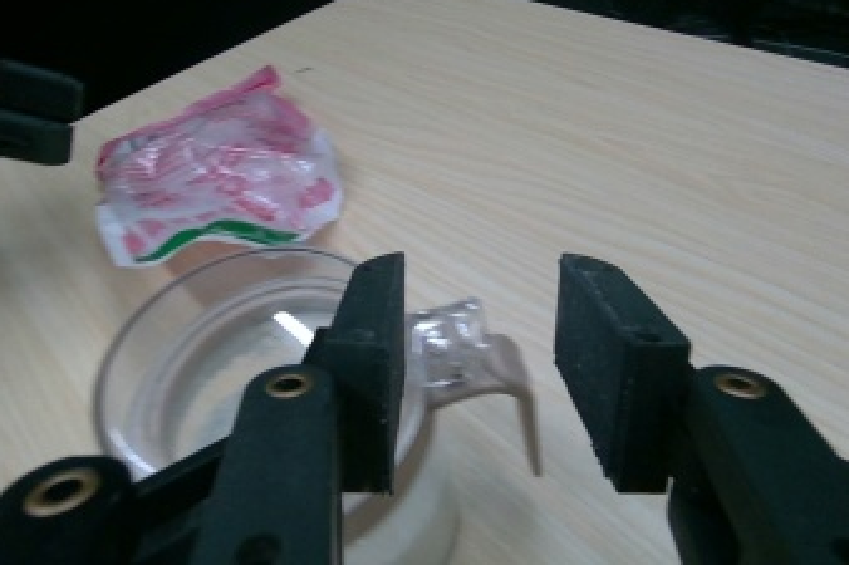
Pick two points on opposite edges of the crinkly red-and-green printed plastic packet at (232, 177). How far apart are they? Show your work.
Actual span ≈ 14.7 cm
Endpoints: (103, 239), (323, 135)
Span in pixels = √((323 - 103)² + (239 - 135)²) = 243 px
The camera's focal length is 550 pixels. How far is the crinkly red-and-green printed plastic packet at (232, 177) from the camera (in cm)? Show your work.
Distance = focal length · actual span / span in pixels = 550 · 14.7 / 243 = 33.3 cm
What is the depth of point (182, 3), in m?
0.707
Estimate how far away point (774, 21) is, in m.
1.708
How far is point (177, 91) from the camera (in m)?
0.489
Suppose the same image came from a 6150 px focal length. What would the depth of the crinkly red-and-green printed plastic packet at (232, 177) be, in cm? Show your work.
Distance = focal length · actual span / span in pixels = 6150 · 14.7 / 243 = 372.0 cm
